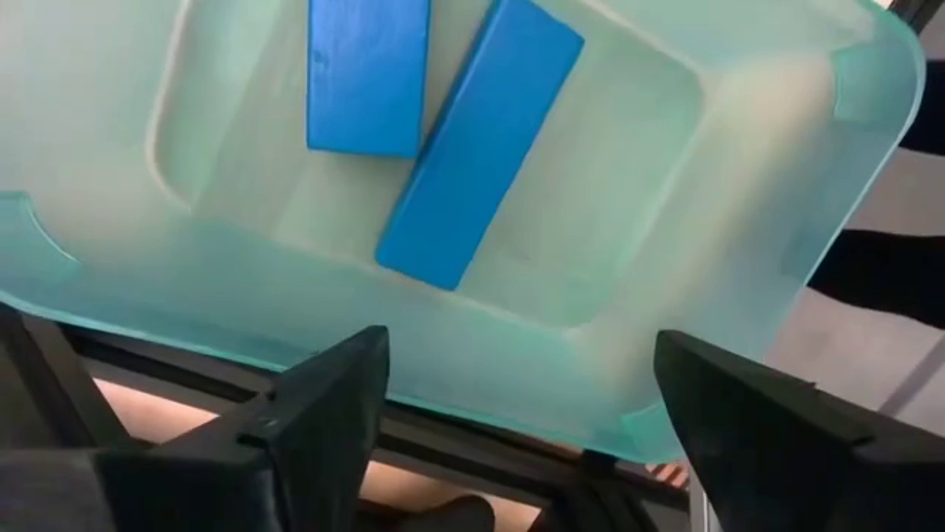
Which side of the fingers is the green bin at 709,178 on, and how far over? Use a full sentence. The horizontal offset in the image from the tool tip to the green bin at 709,178 is 77 mm to the right.
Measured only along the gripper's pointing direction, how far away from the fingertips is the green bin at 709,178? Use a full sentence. Moving straight along its axis, the tool tip reaches the level of the green bin at 709,178 after 84 mm.
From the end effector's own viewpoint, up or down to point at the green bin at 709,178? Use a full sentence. For pointing at the green bin at 709,178, the required shift in the wrist image is up.
